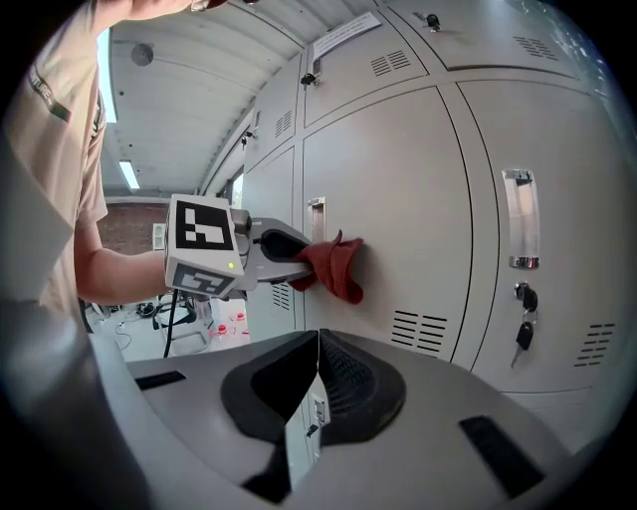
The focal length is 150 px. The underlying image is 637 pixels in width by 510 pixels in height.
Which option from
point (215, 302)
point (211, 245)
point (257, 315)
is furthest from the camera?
point (215, 302)

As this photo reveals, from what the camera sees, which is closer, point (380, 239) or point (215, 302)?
point (380, 239)

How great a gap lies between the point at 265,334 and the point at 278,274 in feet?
1.13

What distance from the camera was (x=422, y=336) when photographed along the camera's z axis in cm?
15.7

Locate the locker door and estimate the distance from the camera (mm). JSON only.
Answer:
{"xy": [398, 188], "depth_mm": 170}

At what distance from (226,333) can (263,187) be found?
123.3 centimetres

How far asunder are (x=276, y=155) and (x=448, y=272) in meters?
0.42

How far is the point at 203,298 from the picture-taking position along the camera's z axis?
194.9 cm

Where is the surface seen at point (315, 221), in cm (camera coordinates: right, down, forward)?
(-0.8, -6.0, 26.4)

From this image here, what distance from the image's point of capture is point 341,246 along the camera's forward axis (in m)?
0.18

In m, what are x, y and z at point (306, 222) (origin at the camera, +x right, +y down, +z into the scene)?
(-0.025, -0.061, 0.280)

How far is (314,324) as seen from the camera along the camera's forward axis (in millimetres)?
280

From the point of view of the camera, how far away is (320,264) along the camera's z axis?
0.627 ft

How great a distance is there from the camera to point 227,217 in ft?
0.46

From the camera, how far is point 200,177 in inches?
105.58

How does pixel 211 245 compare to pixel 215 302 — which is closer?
pixel 211 245

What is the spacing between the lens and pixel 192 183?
9.343ft

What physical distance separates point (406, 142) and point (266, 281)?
255 millimetres
